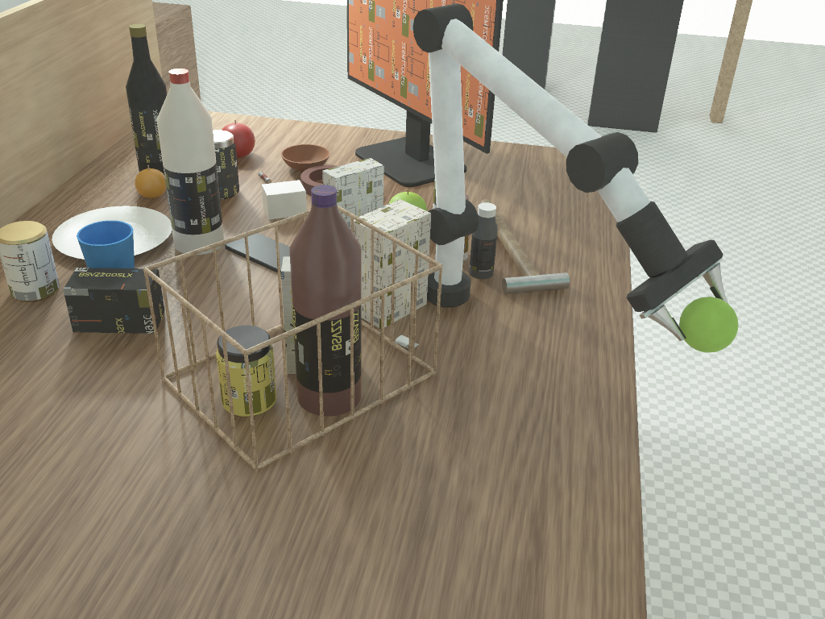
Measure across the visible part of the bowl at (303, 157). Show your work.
Real span ~ 9.5 cm
Endpoints: (283, 157), (327, 157)
Apparent span = 327 - 283 = 44 px
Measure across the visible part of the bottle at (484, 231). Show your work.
Real span ~ 13.3 cm
Endpoints: (480, 278), (487, 202)
Apparent span = sqrt((487 - 480)**2 + (278 - 202)**2) = 76 px
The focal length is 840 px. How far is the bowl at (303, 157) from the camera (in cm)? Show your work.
Distance from the camera = focal length * real span / apparent span = 840 * 9.5 / 44 = 181.4 cm
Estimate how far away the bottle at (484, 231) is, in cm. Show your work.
Distance from the camera = focal length * real span / apparent span = 840 * 13.3 / 76 = 147.0 cm
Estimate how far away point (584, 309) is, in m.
1.364
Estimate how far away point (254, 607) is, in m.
0.868
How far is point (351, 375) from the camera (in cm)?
107.8
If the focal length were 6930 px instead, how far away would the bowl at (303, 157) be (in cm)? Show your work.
Distance from the camera = focal length * real span / apparent span = 6930 * 9.5 / 44 = 1496.2 cm
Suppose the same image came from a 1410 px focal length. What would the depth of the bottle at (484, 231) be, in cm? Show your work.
Distance from the camera = focal length * real span / apparent span = 1410 * 13.3 / 76 = 246.8 cm
